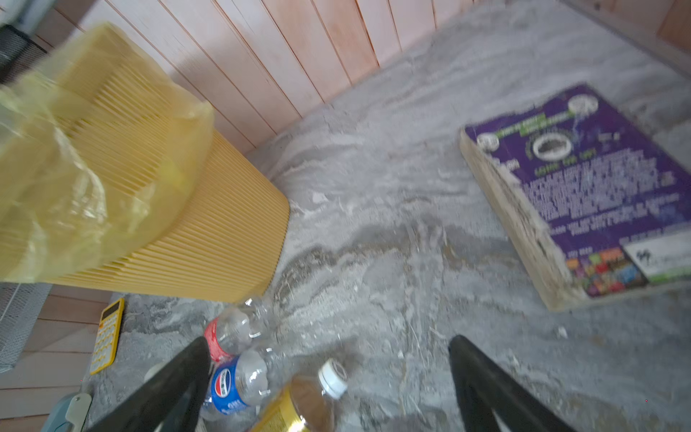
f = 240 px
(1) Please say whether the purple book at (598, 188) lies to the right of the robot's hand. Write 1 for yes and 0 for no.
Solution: 1
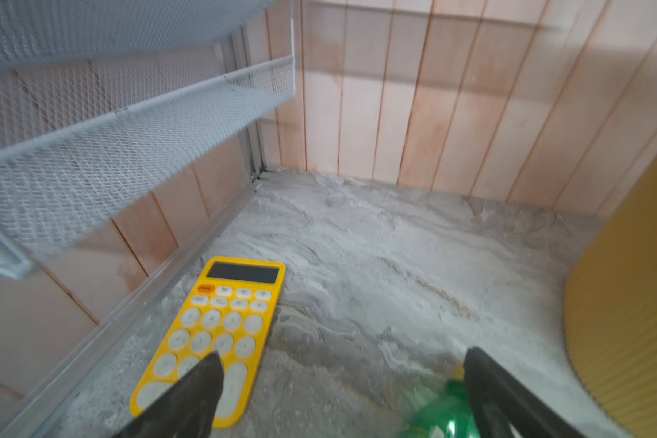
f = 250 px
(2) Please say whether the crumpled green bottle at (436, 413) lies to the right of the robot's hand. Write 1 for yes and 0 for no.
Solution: 1
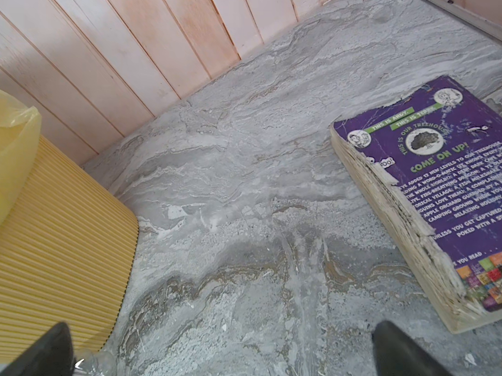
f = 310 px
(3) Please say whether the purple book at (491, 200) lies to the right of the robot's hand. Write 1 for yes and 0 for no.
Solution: 1
